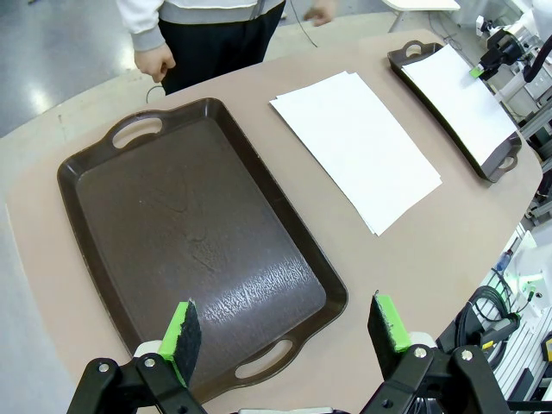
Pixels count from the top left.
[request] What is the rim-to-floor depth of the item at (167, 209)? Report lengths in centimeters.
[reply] 2.1
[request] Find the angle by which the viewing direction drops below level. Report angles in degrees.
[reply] 65
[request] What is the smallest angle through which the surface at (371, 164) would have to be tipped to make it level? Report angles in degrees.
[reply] 0
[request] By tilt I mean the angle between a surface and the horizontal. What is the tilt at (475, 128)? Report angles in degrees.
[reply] 1
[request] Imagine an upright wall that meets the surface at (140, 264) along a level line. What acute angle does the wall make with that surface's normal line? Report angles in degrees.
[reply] 1
